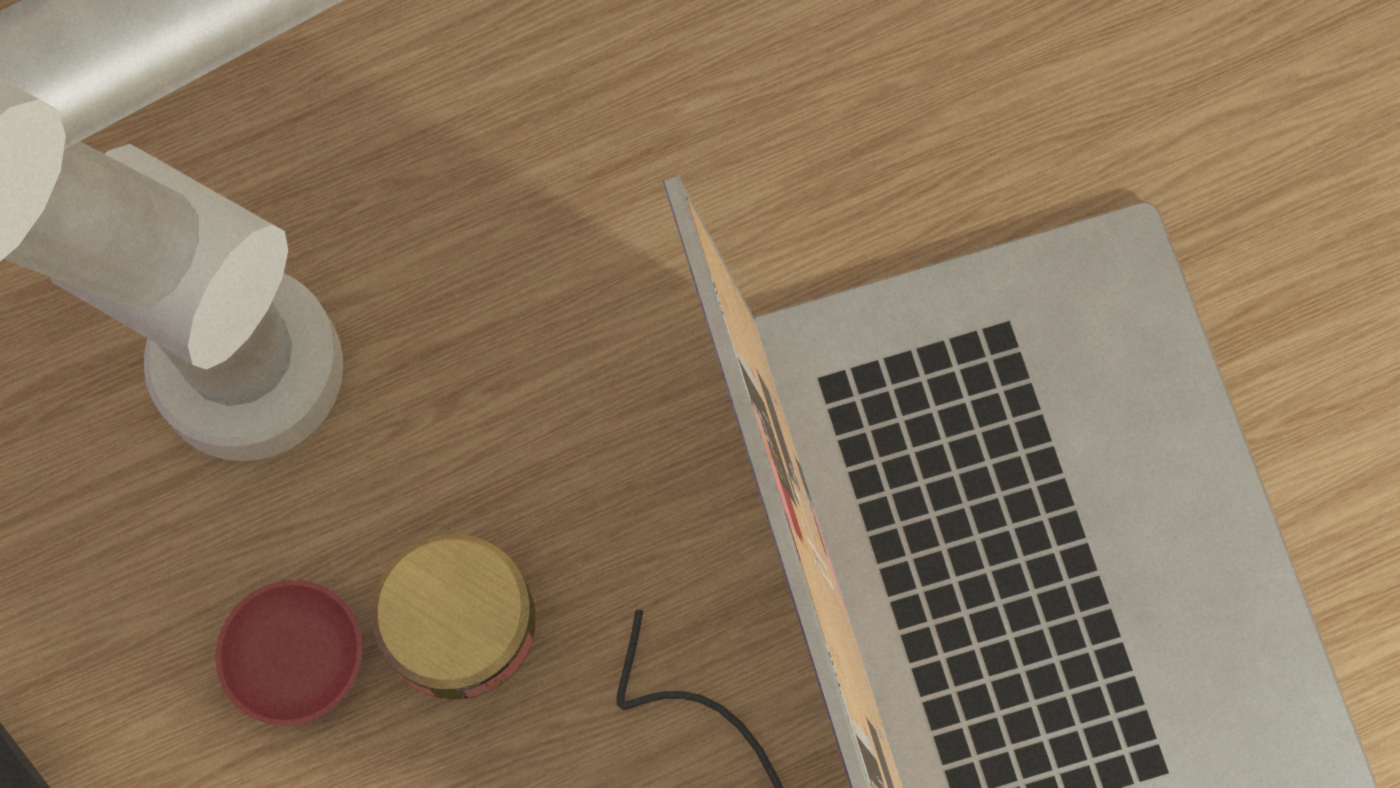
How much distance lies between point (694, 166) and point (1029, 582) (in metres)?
0.31

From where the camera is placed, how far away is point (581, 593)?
1436 mm

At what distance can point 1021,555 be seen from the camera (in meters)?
1.41

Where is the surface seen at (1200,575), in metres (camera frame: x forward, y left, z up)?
(1.402, -0.266, -0.097)

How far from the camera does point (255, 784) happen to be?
1415 mm

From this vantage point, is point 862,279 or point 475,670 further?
point 862,279

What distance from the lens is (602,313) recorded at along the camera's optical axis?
4.880 ft

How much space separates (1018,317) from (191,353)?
1.496ft

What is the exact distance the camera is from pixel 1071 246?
1467mm

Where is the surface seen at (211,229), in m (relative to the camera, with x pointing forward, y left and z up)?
(1.285, 0.238, 0.080)

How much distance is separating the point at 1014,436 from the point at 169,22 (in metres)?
0.55

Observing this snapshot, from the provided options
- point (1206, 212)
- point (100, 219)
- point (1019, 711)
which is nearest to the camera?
point (100, 219)

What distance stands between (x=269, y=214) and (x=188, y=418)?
0.468 ft

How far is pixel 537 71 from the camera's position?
1.54 meters

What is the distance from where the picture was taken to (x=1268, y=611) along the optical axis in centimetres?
139.3

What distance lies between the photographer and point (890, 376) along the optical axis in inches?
57.05
